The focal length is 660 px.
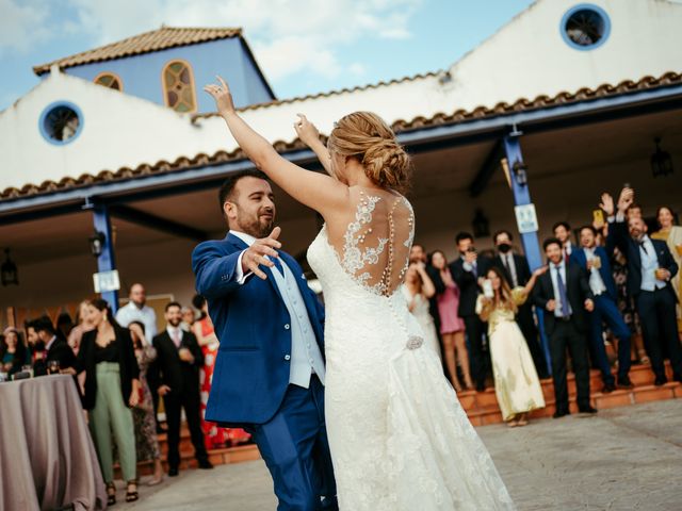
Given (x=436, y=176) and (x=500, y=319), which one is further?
(x=436, y=176)

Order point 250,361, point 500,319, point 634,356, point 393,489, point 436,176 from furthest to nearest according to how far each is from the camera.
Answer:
point 436,176
point 634,356
point 500,319
point 250,361
point 393,489

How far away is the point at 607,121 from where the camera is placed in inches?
351

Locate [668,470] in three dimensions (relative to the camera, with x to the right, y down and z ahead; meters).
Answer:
(2.17, 1.42, 4.40)

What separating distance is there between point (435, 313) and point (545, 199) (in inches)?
180

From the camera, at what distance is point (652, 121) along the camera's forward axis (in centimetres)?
951

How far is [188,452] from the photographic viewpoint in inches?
324

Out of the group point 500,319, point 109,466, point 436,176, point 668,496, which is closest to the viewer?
point 668,496

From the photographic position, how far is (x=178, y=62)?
1853 cm

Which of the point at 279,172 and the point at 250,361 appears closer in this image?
the point at 279,172

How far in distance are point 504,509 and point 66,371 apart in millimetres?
5355

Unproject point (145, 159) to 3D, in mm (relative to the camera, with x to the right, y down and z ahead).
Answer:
(-3937, -1942, 13352)

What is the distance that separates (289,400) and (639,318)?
610cm

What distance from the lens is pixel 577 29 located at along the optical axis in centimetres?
1303

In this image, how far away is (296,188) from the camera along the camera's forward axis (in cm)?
230

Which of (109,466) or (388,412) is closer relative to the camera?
(388,412)

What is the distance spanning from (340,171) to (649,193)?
1091cm

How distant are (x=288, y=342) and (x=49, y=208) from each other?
765cm

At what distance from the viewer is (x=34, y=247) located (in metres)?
11.6

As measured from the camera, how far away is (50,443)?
5.51 m

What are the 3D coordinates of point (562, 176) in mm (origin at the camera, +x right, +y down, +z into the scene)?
(3998, -1436, 11992)

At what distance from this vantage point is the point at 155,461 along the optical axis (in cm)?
705

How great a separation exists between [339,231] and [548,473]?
3350 millimetres
